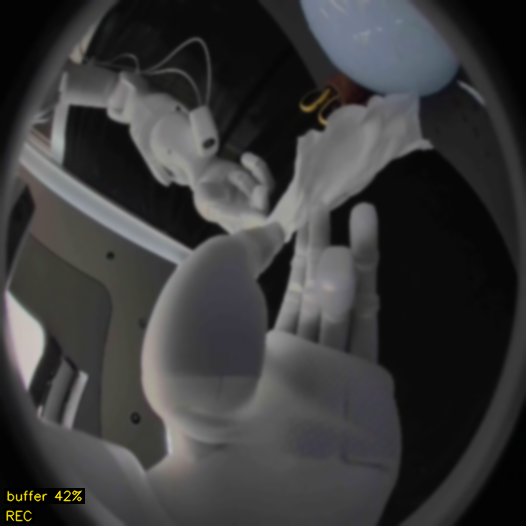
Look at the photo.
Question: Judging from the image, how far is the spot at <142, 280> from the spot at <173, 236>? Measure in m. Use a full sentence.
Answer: As the crow flies, the spot at <142, 280> to the spot at <173, 236> is 0.64 m.

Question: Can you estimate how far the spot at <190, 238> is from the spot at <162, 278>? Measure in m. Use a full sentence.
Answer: distance from the spot at <162, 278> to the spot at <190, 238> is roughly 0.54 m

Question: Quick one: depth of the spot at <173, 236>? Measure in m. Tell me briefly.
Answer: The scene depth at the spot at <173, 236> is 1.63 m.

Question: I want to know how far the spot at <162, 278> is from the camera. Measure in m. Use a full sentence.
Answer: In this image, the depth of the spot at <162, 278> is roughly 1.35 m.

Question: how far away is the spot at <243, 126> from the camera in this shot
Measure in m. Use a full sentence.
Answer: Looking through the camera, the spot at <243, 126> is about 0.89 m away.

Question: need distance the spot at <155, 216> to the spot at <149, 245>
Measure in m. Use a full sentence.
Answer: The distance from the spot at <155, 216> to the spot at <149, 245> is 0.26 m.

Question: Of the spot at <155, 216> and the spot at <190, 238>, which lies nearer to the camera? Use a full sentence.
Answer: Between the spot at <155, 216> and the spot at <190, 238>, the one more in the foreground is the spot at <155, 216>.

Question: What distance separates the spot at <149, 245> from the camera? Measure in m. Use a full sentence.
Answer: Along the camera's viewing axis, the spot at <149, 245> is 1.32 m out.

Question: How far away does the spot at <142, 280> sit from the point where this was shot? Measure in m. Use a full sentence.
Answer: The distance from the camera to the spot at <142, 280> is 1.14 m.

